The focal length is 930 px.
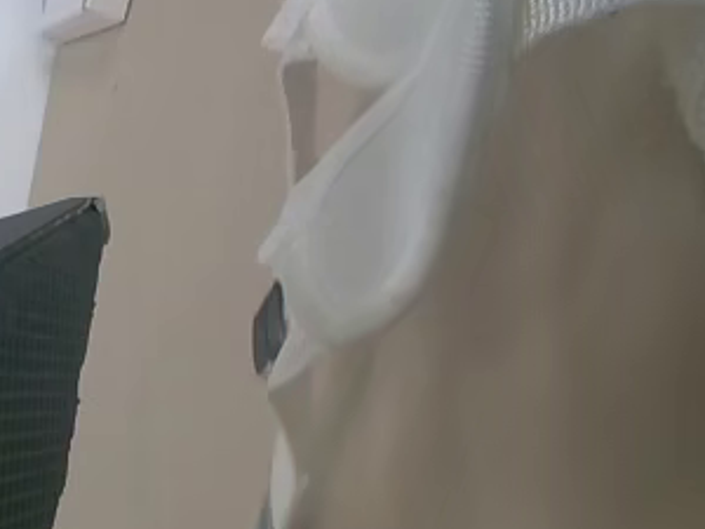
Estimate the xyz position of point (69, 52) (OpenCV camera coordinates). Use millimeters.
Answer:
(-191, -143, 613)

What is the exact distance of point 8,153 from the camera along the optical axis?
596 millimetres

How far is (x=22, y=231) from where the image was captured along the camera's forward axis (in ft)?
0.272

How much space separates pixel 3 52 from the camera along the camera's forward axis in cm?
60.6

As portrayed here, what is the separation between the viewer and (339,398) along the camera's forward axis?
0.686 feet

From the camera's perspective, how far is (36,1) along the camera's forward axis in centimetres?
62.1

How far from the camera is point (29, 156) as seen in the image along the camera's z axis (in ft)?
1.976

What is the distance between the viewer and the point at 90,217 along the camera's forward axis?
9.6cm

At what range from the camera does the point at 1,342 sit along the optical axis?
7.3 centimetres

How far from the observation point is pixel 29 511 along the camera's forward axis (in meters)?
0.078
